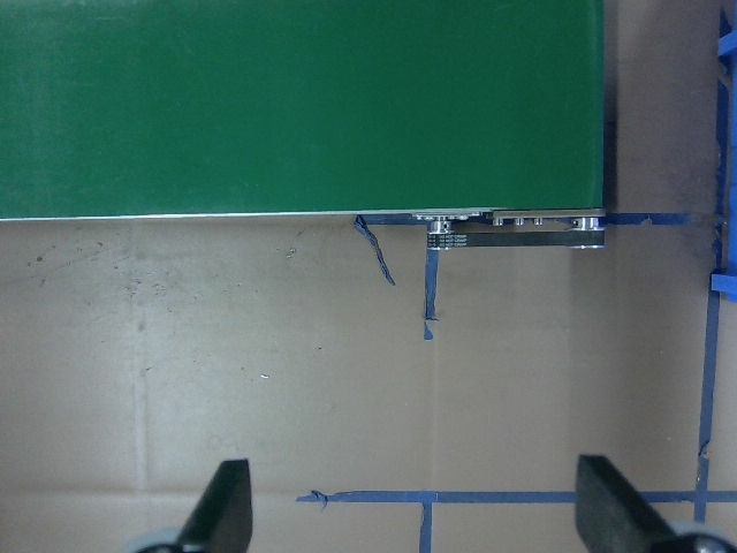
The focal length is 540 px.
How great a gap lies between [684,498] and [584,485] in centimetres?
41.2

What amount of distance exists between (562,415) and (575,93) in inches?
10.28

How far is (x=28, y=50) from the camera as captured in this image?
371 millimetres

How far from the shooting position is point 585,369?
0.454 meters

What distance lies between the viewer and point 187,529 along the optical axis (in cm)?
11.2

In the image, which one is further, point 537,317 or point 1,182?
point 537,317

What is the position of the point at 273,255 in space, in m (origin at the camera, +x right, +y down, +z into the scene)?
(-0.082, -0.018, 0.449)

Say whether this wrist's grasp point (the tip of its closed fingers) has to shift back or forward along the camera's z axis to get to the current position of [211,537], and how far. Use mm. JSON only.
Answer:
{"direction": "back", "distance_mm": 49}

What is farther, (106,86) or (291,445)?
(291,445)

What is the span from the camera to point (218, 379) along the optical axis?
1.501 feet

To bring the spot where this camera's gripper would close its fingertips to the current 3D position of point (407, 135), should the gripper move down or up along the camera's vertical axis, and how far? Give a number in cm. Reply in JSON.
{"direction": "up", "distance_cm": 15.6}

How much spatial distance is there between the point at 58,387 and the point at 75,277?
0.097m

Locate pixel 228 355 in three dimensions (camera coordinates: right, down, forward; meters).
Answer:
(-0.121, 0.067, 0.456)

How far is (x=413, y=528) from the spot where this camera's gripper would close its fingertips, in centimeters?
34.7

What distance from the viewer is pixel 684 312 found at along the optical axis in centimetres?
45.0

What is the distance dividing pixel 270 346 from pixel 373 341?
0.289ft

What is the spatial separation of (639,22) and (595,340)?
0.861 ft

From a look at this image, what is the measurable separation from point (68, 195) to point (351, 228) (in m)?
0.210

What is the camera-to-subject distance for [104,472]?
465mm

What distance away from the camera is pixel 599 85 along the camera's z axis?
0.370 m

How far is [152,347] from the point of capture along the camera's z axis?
45.6 centimetres

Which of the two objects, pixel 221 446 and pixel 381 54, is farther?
pixel 221 446

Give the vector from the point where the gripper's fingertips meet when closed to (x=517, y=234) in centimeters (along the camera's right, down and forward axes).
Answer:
(9.3, -8.8, 22.4)

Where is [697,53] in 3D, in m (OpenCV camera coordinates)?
(0.266, -0.182, 0.434)

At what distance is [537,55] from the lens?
1.206 feet
